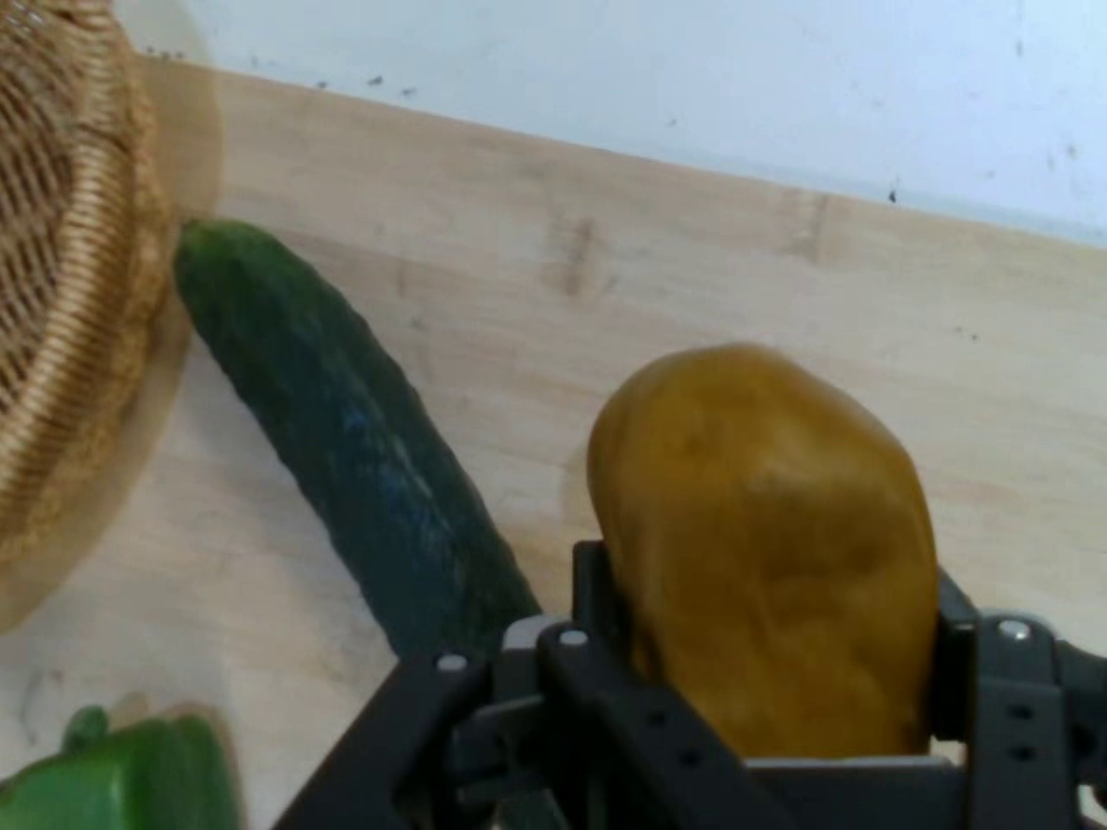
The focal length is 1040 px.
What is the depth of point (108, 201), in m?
0.249
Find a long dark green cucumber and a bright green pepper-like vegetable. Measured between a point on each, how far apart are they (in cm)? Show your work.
Long dark green cucumber: pixel (355, 452), depth ≈ 27.3 cm
Bright green pepper-like vegetable: pixel (121, 780), depth ≈ 24.9 cm
Gap in the image plane ≈ 9.1 cm
Depth gap = 27.3 − 24.9 = 2.4 cm
Total distance = √(gap in the image plane² + depth gap²) = √(9.1² + 2.4²) = 9.4 cm
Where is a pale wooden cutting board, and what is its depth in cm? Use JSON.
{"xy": [571, 242], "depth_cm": 31.7}
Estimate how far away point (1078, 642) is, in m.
0.277
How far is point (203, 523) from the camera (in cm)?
32.1
